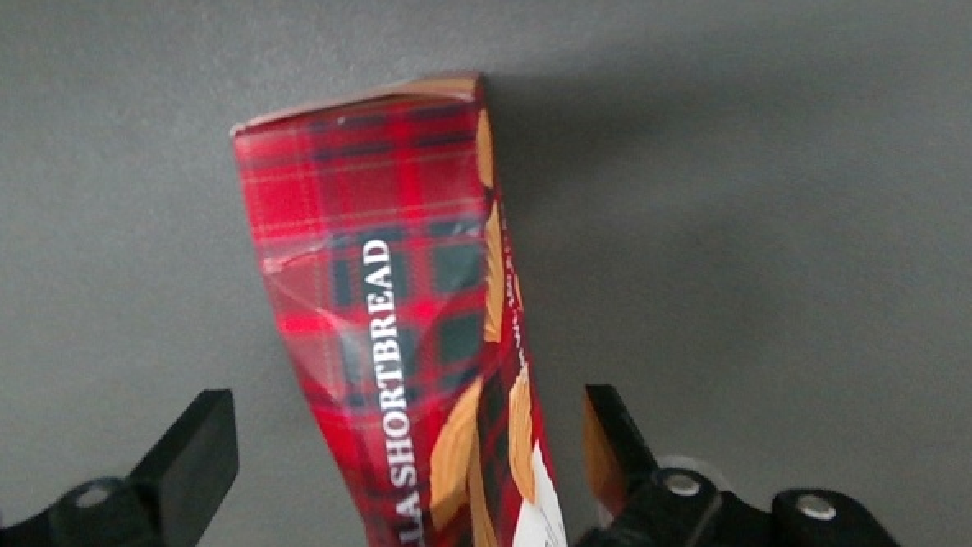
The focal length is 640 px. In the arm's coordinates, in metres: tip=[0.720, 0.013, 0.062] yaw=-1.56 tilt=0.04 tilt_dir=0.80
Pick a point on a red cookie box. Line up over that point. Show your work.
Red cookie box: pixel (416, 365)
Spot straight below the gripper: (403, 394)
Error right in the image ≈ 0.008 m
Error up in the image ≈ 0.031 m
Image right, in the arm's axes = (cos(yaw), sin(yaw)) = (cos(-1.56), sin(-1.56)) = (0.011, -1.000)
Image up, in the arm's axes = (-sin(yaw), cos(yaw)) = (1.000, 0.011)
Move = error right × image right + error up × image up = 0.008 × (0.011, -1.000) + 0.031 × (1.000, 0.011) = (0.031, -0.008) m
Goal = tip + move = (0.720, 0.013) + (0.031, -0.008) = (0.751, 0.005) m
Distance to move = √(0.031² + (-0.008)²) = 0.032 m
Already lined up (within 0.02 m)? 0.032 ≥ 0.02, so no
